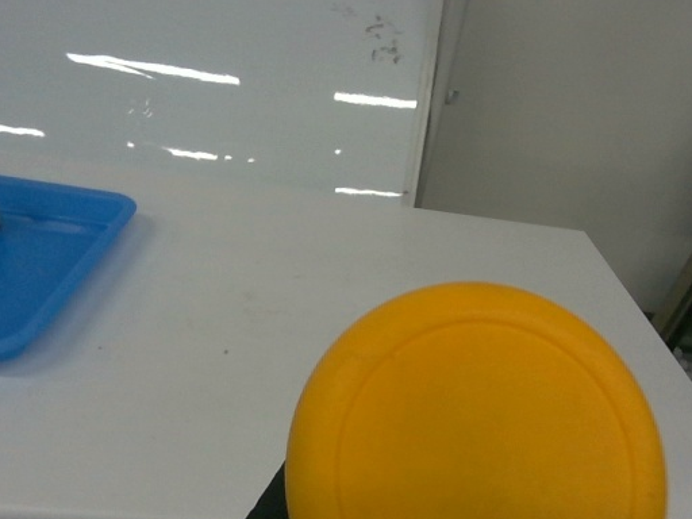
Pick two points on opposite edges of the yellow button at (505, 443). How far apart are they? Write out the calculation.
True span ≈ 4.4 cm
Edge pixels: (289, 443), (658, 443)
Span in the image = 658 - 289 = 369 px
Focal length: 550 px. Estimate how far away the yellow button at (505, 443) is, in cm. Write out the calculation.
Distance from the camera = focal length · true span / span in the image = 550 · 4.4 / 369 = 6.6 cm
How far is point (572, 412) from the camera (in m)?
0.065
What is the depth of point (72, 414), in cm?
39.7
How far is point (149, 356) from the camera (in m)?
0.455
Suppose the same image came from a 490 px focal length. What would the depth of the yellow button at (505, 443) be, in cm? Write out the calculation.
Distance from the camera = focal length · true span / span in the image = 490 · 4.4 / 369 = 5.8 cm
